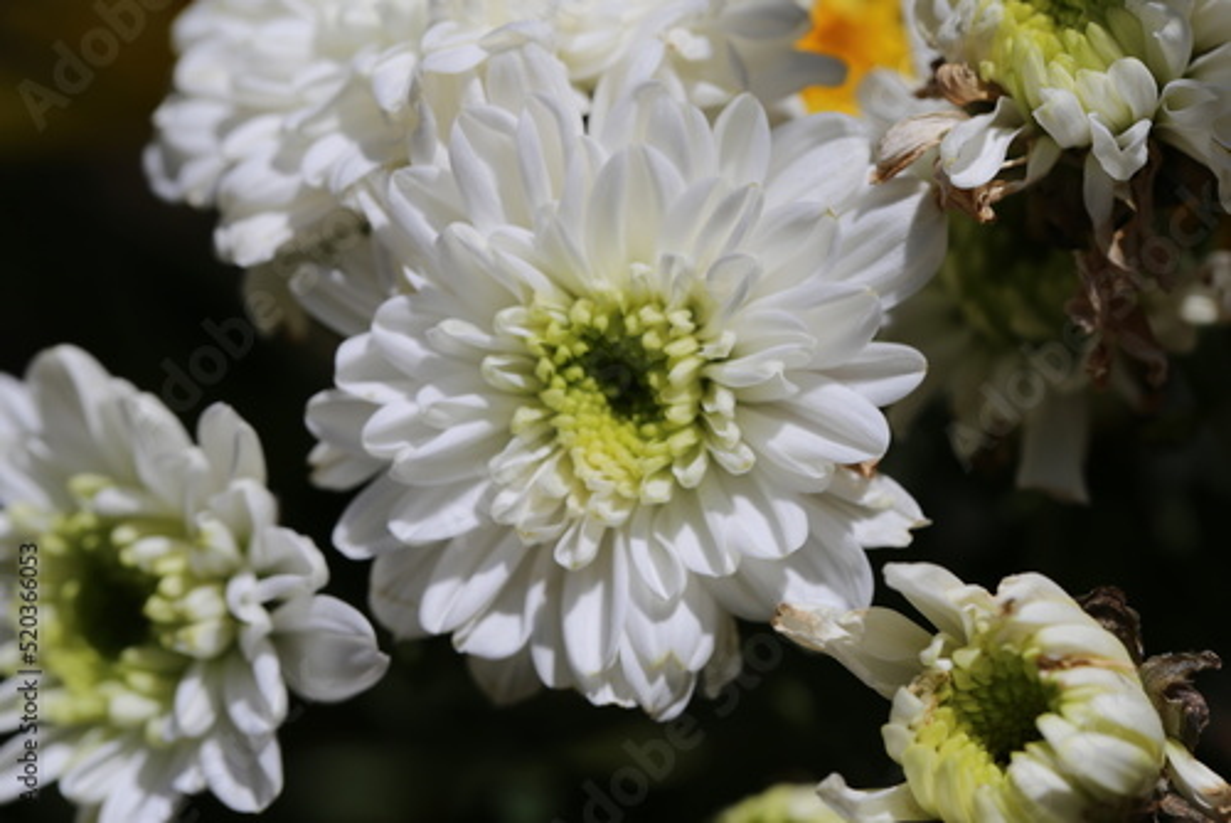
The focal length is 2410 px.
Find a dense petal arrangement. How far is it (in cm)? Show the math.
Location: (629, 390)
Edge pixels: (407, 636), (840, 119)
Apparent size = sqrt((840 - 407)^2 + (636 - 119)^2) = 674 px
Actual size ≈ 5.6 cm
Depth = focal length * actual size / apparent size = 2410 * 5.6 / 674 = 20.0 cm
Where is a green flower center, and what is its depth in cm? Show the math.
Location: (124, 617)
Edge pixels: (107, 481), (119, 725)
Apparent size = sqrt((119 - 107)^2 + (725 - 481)^2) = 244 px
Actual size ≈ 2.2 cm
Depth = focal length * actual size / apparent size = 2410 * 2.2 / 244 = 21.7 cm
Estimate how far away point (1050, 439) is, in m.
0.220
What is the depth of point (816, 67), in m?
0.210
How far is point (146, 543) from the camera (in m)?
0.213
